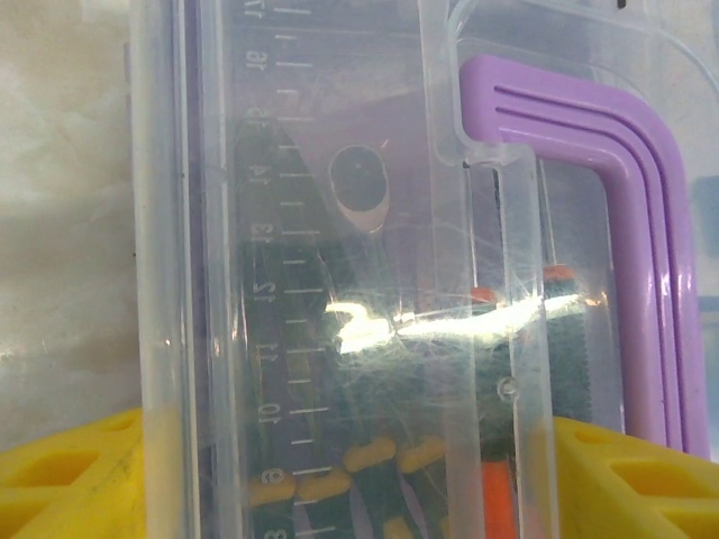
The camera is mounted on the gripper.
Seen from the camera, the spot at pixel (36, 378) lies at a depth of 151 millimeters.
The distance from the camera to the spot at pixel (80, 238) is 160 millimeters.
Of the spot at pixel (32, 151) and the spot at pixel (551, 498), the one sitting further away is the spot at pixel (32, 151).
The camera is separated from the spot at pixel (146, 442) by 78 millimeters.
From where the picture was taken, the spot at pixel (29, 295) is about 151 millimeters away.
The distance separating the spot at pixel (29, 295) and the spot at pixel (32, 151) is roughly 51 millimeters.
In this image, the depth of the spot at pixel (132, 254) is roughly 169 millimeters.
